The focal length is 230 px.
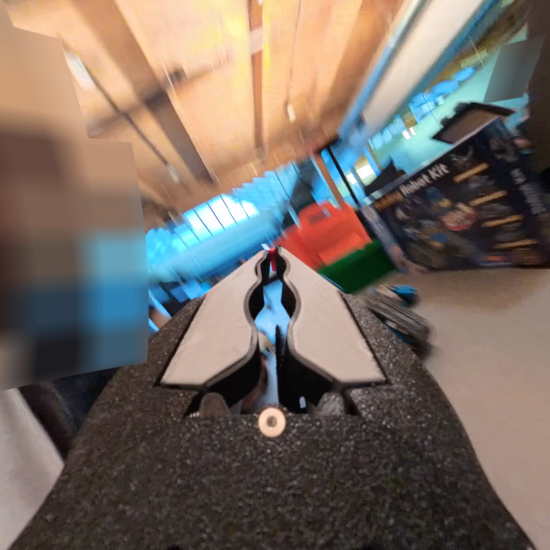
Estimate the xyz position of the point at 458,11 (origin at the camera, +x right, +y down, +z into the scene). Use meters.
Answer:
(2.250, -3.236, 2.829)

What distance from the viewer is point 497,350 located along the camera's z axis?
24.6 centimetres

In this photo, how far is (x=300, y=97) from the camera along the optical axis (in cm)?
437.6

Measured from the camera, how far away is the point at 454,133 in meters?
1.69

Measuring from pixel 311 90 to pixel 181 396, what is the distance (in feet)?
18.39

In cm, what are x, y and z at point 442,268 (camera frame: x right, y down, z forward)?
(36.9, -1.4, 50.9)

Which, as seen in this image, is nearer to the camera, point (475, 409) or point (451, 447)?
point (451, 447)

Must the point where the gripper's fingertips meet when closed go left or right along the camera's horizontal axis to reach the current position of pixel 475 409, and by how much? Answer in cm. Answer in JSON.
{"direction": "right", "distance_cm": 17.6}

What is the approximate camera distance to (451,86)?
13.002 feet

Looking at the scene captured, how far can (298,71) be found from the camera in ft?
12.26

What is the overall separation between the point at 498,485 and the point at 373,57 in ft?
20.55

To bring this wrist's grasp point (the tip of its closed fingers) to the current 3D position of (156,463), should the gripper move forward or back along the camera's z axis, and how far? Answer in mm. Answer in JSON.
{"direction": "back", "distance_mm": 107}

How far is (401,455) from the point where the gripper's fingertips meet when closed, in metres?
0.12

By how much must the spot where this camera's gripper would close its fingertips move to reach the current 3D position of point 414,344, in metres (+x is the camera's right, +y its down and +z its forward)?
(0.181, 0.105, 0.145)

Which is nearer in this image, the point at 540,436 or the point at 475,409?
the point at 540,436

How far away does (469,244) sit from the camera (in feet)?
1.38

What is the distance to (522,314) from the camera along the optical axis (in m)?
0.28

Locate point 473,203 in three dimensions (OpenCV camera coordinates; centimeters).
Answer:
(32.1, -11.6, 37.3)

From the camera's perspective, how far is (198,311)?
3.44 inches

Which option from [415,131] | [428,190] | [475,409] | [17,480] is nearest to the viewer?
[475,409]

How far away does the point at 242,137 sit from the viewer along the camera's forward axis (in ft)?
15.16

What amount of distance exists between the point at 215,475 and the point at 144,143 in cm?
442.3

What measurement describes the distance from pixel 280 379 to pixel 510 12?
6055mm

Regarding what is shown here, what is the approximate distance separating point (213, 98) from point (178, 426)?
4286 millimetres

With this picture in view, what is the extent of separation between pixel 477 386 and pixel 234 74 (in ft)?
13.68

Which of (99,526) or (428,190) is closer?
(99,526)

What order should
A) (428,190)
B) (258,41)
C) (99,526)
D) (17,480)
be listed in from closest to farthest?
1. (99,526)
2. (17,480)
3. (428,190)
4. (258,41)
